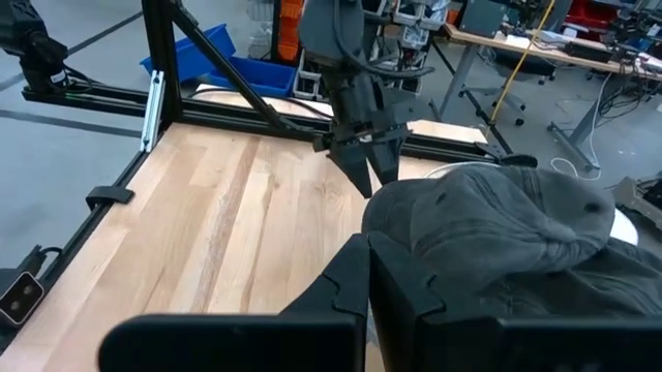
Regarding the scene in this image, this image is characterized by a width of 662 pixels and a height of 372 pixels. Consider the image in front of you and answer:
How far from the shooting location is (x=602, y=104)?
253.6 cm

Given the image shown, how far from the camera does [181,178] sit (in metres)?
0.566

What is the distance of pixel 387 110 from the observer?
329mm

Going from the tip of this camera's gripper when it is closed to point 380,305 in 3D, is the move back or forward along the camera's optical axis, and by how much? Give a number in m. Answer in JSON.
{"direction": "back", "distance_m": 0.025}

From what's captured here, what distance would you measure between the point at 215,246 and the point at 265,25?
253.3 centimetres

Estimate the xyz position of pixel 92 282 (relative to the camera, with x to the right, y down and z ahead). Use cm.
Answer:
(-29.5, 11.7, 40.5)

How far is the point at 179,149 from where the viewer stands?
0.621 metres

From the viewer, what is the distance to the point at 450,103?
2.771 metres

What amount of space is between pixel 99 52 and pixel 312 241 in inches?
118.22

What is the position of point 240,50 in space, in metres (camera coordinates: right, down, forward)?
(-0.785, -1.183, 2.837)

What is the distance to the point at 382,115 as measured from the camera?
333mm

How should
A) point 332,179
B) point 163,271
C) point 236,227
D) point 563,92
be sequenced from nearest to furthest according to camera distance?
point 163,271 < point 236,227 < point 332,179 < point 563,92

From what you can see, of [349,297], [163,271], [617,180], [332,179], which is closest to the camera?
[349,297]

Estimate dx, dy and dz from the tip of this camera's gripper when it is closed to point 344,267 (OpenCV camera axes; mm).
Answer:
(-8, 0, -32)

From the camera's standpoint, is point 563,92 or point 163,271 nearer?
point 163,271

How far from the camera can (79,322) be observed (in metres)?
0.369

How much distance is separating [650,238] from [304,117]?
2492 mm

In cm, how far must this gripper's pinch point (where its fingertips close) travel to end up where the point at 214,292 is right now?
37.1

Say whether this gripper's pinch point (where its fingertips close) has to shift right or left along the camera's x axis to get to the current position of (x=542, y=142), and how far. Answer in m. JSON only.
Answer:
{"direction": "right", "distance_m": 1.817}

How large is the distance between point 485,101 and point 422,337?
3.625 metres

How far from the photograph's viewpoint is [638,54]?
90.22 inches

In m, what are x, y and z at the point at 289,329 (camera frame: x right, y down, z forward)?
(-0.004, 0.014, 0.034)

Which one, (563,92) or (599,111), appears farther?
(563,92)

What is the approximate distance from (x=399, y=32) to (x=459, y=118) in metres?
1.104

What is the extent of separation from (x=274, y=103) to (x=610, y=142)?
3.583 meters

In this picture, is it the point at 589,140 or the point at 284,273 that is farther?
the point at 589,140

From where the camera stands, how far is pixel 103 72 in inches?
94.69
